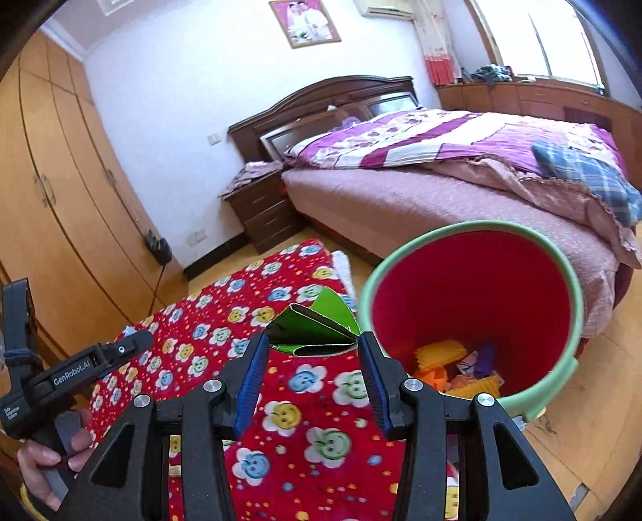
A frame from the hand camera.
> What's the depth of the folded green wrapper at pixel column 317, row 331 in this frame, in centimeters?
12.2 centimeters
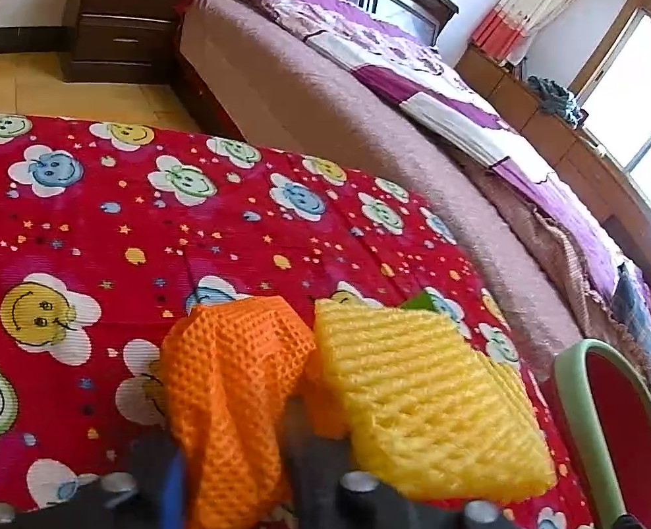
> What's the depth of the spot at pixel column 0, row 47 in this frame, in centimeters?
109.4 centimeters
